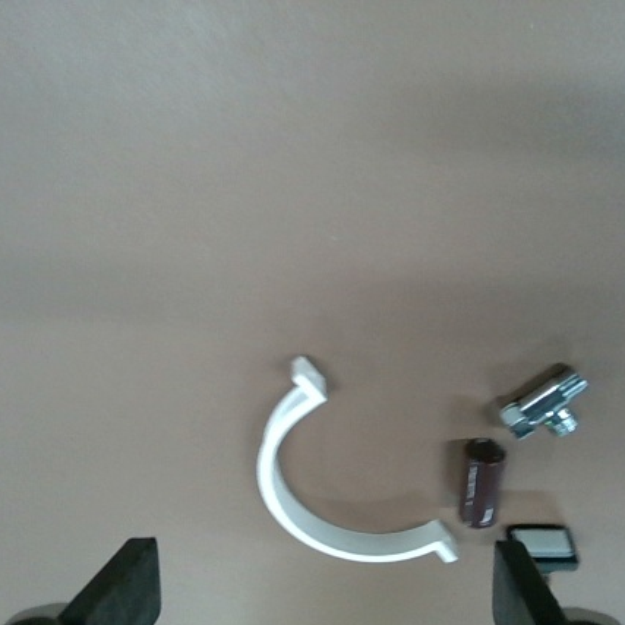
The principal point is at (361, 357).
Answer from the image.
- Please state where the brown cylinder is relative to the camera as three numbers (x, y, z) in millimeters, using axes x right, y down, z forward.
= 83, 88, 402
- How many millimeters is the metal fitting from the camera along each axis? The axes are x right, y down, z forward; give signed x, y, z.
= 122, 32, 380
